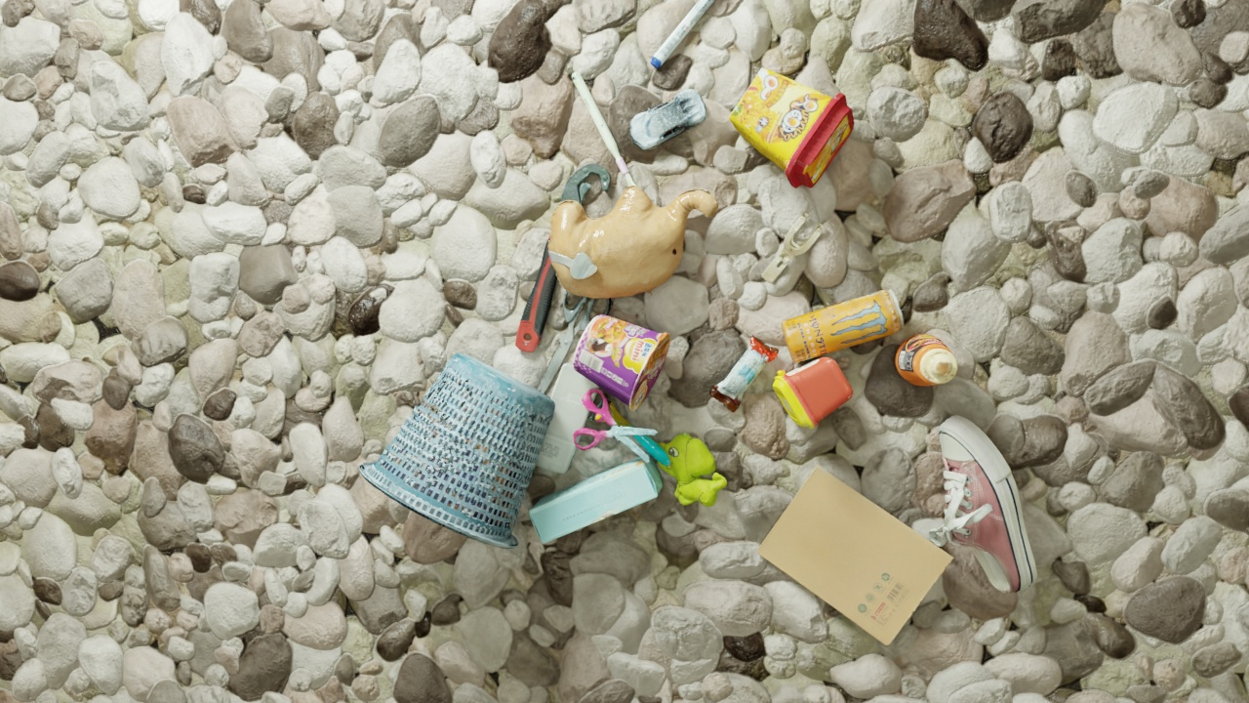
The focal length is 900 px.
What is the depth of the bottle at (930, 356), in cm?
109.5
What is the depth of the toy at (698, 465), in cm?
120.4
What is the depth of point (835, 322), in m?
1.121
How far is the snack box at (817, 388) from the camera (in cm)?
114.8
